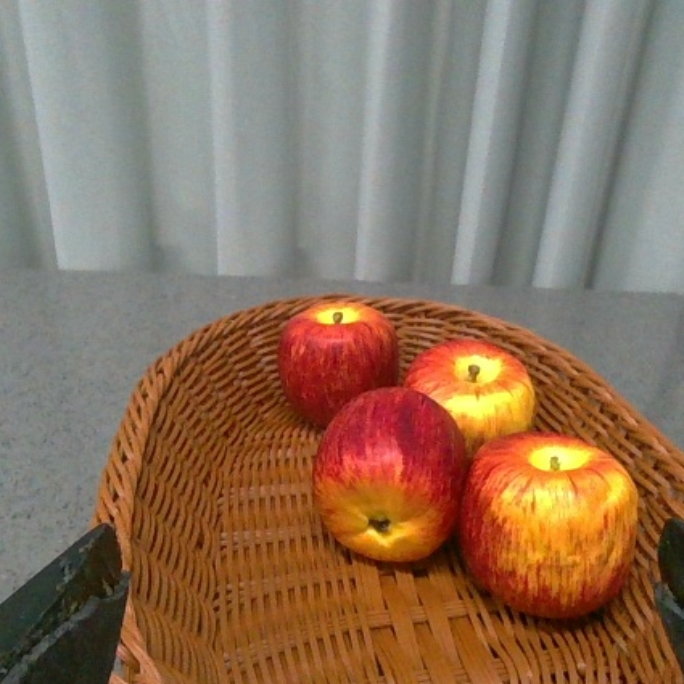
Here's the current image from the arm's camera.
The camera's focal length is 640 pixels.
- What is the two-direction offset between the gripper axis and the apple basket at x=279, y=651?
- 2.4 cm left, 13.8 cm down
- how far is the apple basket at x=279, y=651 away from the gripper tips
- about 16.4 cm
